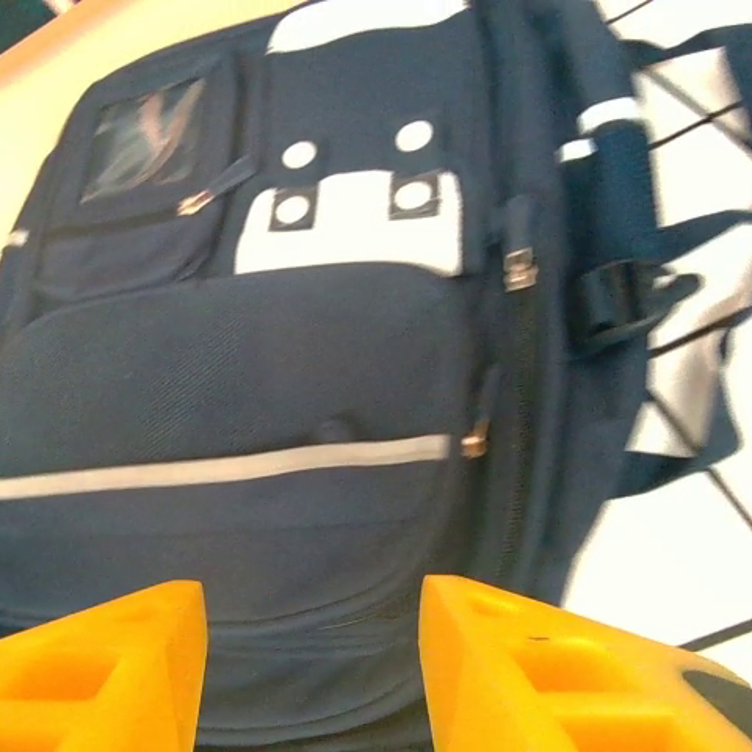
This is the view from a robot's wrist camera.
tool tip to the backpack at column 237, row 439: 0.154 metres
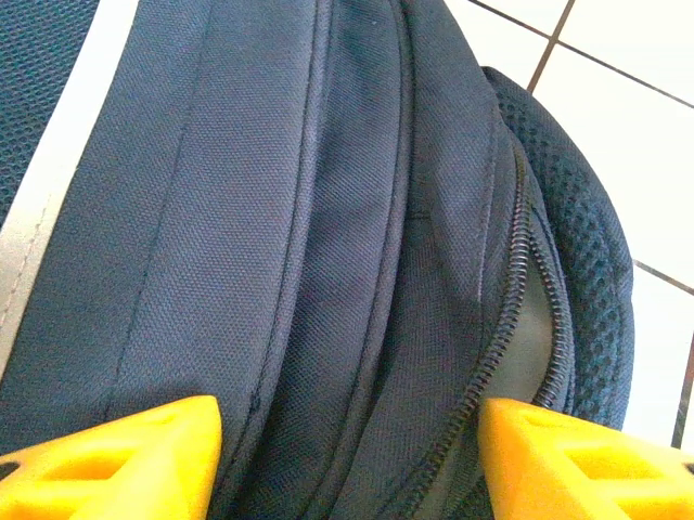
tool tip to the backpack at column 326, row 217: 0.052 metres
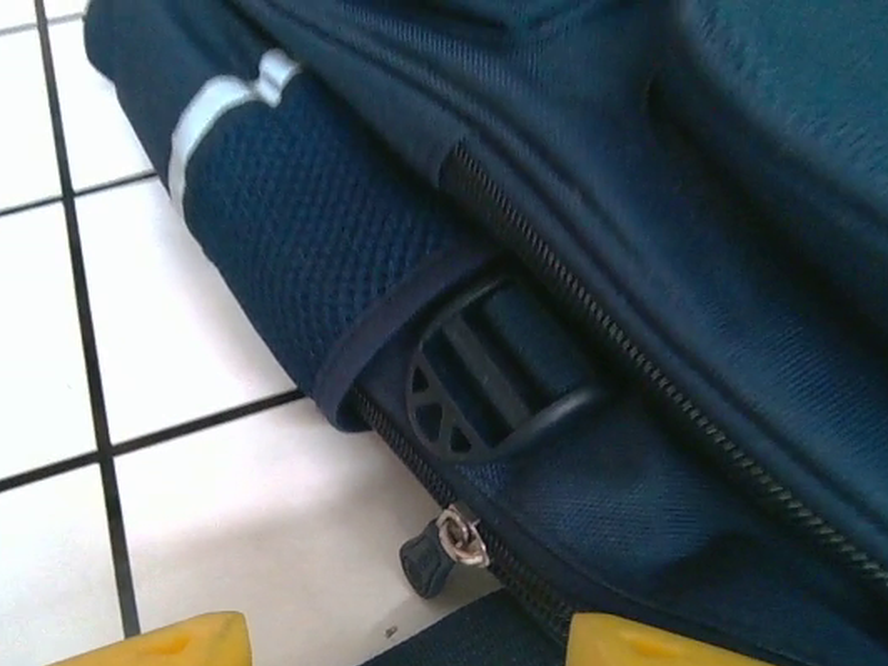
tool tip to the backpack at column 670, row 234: 0.074 metres
